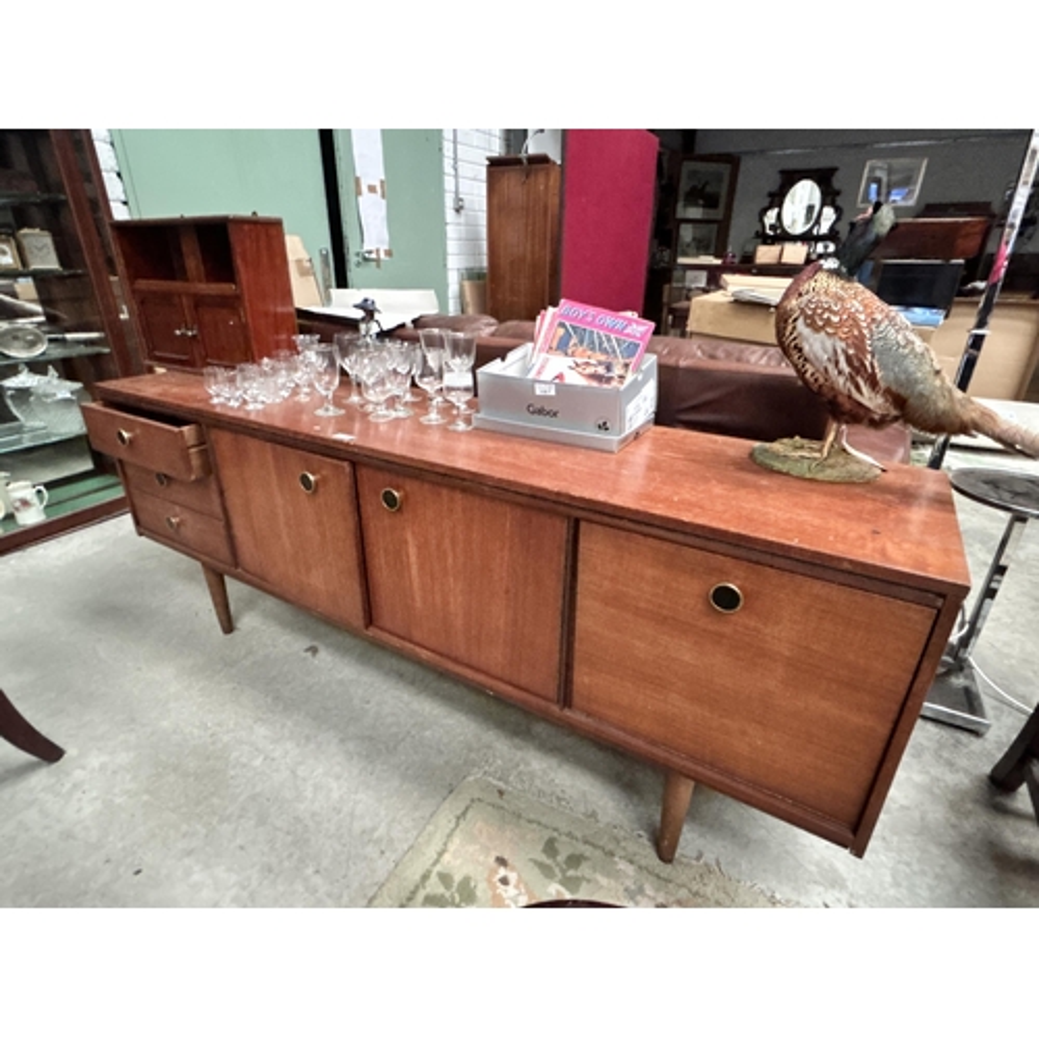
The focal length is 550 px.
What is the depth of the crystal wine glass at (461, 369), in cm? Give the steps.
Edges: (460, 331), (458, 416)
Physical span ≈ 17.3 cm
Span in pixels = √((460 - 458)² + (416 - 331)²) = 85 px
Depth = focal length · physical span / span in pixels = 550 · 17.3 / 85 = 111.9 cm
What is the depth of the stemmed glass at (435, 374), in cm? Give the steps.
Edges: (430, 328), (430, 424)
Physical span ≈ 20.9 cm
Span in pixels = 424 - 328 = 96 px
Depth = focal length · physical span / span in pixels = 550 · 20.9 / 96 = 119.7 cm
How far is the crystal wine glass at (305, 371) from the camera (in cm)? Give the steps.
Edges: (306, 333), (306, 400)
Physical span ≈ 15.9 cm
Span in pixels = 400 - 333 = 67 px
Depth = focal length · physical span / span in pixels = 550 · 15.9 / 67 = 130.5 cm
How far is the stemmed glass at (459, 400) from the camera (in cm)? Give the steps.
Edges: (458, 370), (458, 430)
Physical span ≈ 12.3 cm
Span in pixels = 430 - 370 = 60 px
Depth = focal length · physical span / span in pixels = 550 · 12.3 / 60 = 112.8 cm
